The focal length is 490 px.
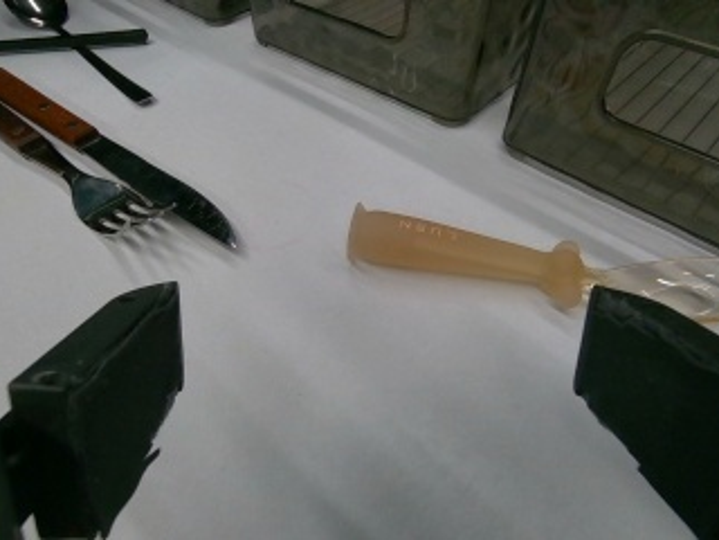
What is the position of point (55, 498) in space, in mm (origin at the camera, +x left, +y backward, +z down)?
(38, -59, 29)

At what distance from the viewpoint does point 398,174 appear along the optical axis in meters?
0.210

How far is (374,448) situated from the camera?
134mm

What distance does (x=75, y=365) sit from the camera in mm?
61

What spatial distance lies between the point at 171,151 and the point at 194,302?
3.62 inches

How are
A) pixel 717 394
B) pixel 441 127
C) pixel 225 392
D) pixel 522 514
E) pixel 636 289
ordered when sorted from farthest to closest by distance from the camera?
pixel 441 127 → pixel 636 289 → pixel 225 392 → pixel 522 514 → pixel 717 394

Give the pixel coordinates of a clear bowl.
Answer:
(699, 284)

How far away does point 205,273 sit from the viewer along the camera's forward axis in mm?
174

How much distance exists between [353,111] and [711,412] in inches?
8.10

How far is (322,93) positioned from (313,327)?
145 mm

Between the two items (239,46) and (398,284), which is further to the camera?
(239,46)

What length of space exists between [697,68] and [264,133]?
0.737 ft

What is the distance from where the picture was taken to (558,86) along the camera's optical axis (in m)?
0.187

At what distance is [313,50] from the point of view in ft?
0.857

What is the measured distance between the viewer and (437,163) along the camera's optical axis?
215mm

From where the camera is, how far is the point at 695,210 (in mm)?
180

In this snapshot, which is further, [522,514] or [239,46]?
[239,46]

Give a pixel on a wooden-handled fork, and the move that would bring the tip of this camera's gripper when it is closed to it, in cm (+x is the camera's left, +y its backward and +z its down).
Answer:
(59, 165), offset (13.6, -9.7, -5.3)

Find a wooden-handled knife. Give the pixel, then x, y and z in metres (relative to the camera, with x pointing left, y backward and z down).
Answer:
(111,158), at (0.111, -0.210, -0.050)

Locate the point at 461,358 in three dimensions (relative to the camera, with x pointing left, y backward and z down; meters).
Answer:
(-0.031, -0.153, 0.027)
